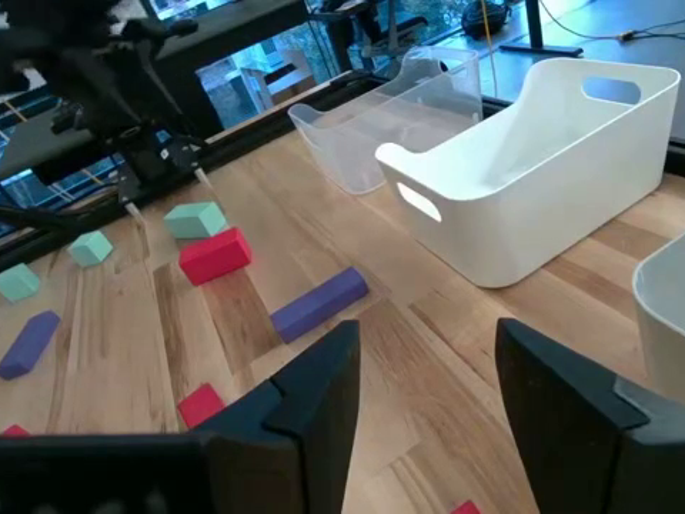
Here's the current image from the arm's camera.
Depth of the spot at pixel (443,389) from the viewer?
The spot at pixel (443,389) sits about 0.268 m away.
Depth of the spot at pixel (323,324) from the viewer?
The spot at pixel (323,324) sits about 0.353 m away.
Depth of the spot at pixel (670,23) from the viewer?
The spot at pixel (670,23) sits about 2.708 m away.
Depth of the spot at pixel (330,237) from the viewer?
The spot at pixel (330,237) sits about 0.449 m away.
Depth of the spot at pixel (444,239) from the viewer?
The spot at pixel (444,239) sits about 0.330 m away.
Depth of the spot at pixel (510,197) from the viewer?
The spot at pixel (510,197) sits about 0.265 m away.
